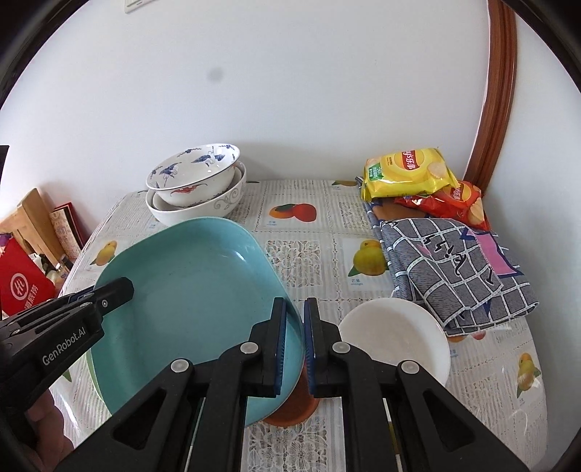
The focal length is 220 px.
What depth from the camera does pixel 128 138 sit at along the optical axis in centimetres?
38.5

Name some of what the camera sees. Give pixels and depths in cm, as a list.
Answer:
- brown saucer (294,410): 16.7 cm
- white dish (396,334): 21.2 cm

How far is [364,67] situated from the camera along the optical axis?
1.047 feet

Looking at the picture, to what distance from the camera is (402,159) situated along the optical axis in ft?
1.205

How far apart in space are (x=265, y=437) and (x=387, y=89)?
1.939 ft

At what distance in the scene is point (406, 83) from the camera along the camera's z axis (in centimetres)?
33.1

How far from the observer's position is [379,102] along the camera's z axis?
1.210ft

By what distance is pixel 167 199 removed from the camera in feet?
1.035

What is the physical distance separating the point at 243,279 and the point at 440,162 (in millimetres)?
384

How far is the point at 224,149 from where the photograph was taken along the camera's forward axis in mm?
401

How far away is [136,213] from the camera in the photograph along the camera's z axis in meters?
0.418

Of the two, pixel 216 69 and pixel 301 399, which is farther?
pixel 216 69

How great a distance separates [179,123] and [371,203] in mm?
437

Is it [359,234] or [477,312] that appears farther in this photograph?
[359,234]

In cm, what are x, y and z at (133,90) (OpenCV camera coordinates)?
(-36.4, -35.4, 30.6)

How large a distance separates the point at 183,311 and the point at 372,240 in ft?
0.953

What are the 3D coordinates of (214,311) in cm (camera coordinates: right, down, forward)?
(-5.3, 4.2, 13.5)

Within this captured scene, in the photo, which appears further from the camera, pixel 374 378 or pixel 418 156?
pixel 418 156
